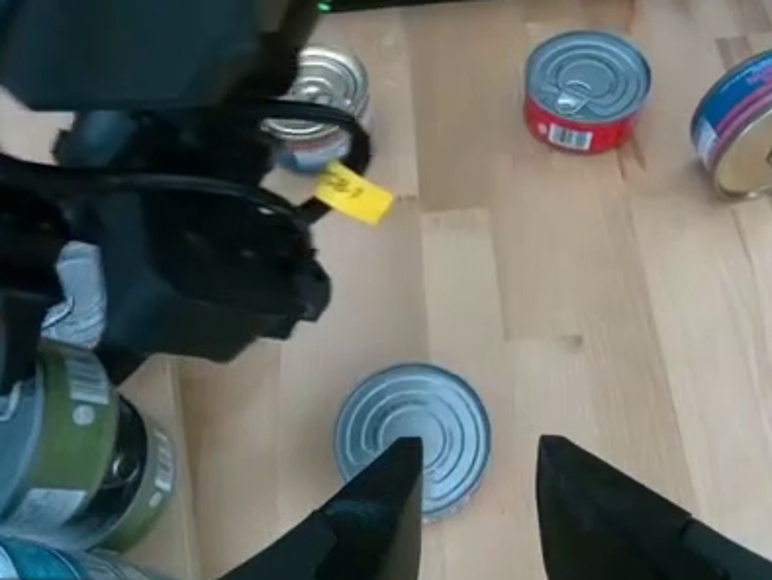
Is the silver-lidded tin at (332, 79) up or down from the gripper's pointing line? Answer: up
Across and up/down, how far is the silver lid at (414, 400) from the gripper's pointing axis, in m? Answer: left 0.016 / down 0.086
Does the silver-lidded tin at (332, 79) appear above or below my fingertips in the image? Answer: above
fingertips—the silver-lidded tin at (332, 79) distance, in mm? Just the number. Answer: 385
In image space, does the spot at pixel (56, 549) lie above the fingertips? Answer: no
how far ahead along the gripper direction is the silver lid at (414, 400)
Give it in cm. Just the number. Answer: 22.2
